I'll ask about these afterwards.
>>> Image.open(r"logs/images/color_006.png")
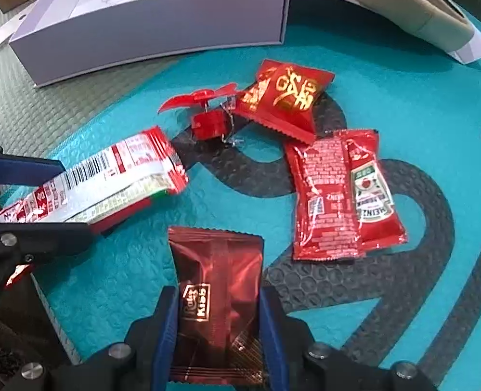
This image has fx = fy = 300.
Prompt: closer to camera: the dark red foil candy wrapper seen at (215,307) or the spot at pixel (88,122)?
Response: The dark red foil candy wrapper seen at (215,307), by the look of it.

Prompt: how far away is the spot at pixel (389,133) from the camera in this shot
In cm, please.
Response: It's 19 cm away.

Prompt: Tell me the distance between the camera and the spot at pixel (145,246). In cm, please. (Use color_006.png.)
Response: The camera is 15 cm from the spot at pixel (145,246).

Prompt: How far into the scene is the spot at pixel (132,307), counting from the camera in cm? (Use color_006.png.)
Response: Maybe 14 cm.

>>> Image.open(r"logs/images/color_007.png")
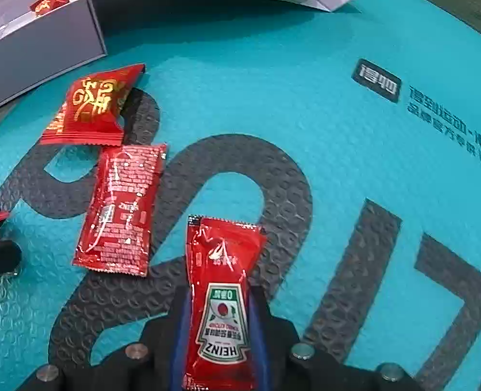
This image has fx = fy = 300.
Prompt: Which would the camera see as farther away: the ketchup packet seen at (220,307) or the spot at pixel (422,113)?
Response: The spot at pixel (422,113), it's more distant.

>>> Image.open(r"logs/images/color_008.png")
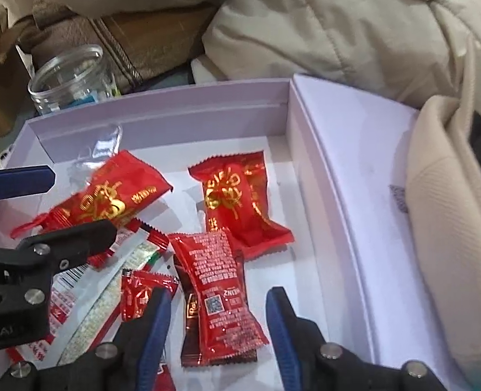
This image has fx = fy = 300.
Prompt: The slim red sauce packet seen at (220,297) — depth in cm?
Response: I'd estimate 15 cm.

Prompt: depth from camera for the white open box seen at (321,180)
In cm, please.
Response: It's 17 cm away.

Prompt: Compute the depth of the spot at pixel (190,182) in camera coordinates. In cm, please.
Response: Around 22 cm.

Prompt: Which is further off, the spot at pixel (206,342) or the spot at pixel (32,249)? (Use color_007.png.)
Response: That's the spot at pixel (32,249).

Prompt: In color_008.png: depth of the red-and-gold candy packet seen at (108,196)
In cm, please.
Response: That's 17 cm.

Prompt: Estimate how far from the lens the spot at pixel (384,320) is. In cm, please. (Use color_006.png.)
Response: 14 cm from the camera.

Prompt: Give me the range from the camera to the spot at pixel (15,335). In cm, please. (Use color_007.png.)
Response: About 11 cm from the camera.

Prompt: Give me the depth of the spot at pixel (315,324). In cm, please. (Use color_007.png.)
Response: Looks like 12 cm.

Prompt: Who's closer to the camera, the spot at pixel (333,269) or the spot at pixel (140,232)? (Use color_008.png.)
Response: The spot at pixel (333,269), it seems.

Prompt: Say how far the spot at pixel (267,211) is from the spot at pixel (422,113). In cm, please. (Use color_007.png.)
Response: roughly 15 cm

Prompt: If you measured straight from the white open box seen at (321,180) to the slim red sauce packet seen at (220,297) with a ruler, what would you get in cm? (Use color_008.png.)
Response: They're about 9 cm apart.

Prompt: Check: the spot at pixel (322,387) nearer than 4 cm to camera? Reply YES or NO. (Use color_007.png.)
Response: NO

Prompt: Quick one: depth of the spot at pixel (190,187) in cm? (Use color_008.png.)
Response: That's 22 cm.

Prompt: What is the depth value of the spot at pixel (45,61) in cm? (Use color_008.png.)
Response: The camera is 28 cm from the spot at pixel (45,61).

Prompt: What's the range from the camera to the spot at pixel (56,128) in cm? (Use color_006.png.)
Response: Its depth is about 19 cm.

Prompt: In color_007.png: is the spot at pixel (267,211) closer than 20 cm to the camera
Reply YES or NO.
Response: YES

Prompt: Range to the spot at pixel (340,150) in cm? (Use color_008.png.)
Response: It's 16 cm away.

